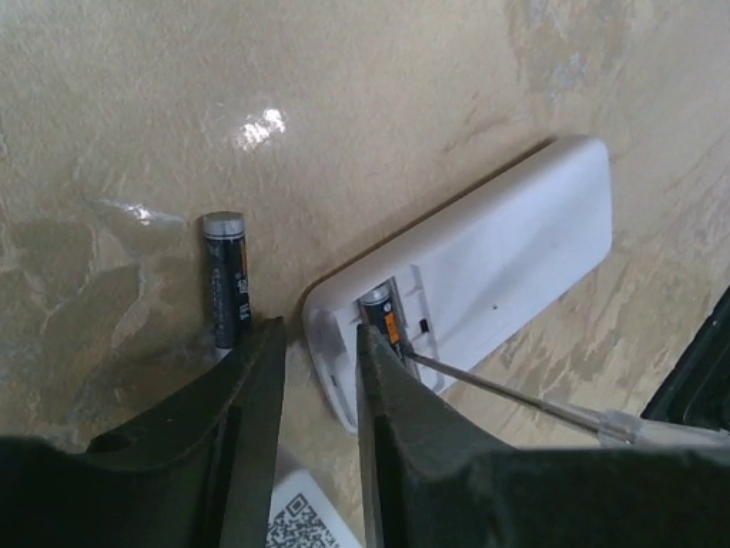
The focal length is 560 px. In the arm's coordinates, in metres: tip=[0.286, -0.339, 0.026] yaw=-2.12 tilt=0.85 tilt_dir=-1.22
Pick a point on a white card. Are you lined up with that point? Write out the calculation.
White card: pixel (300, 543)
Spot straight below the gripper: (306, 327)
Error right in the image ≈ -0.010 m
Error up in the image ≈ -0.057 m
Image right, in the arm's axes = (cos(yaw), sin(yaw)) = (cos(-2.12), sin(-2.12)) = (-0.522, -0.853)
Image up, in the arm's axes = (-sin(yaw), cos(yaw)) = (0.853, -0.522)
Move = error right × image right + error up × image up = -0.010 × (-0.522, -0.853) + (-0.057) × (0.853, -0.522) = (-0.043, 0.038) m
Target = tip + move = (0.286, -0.339) + (-0.043, 0.038) = (0.243, -0.301) m
Length of the move = √((-0.043)² + 0.038²) = 0.057 m
Lined up (within 0.02 m)? 0.057 ≥ 0.02, so no
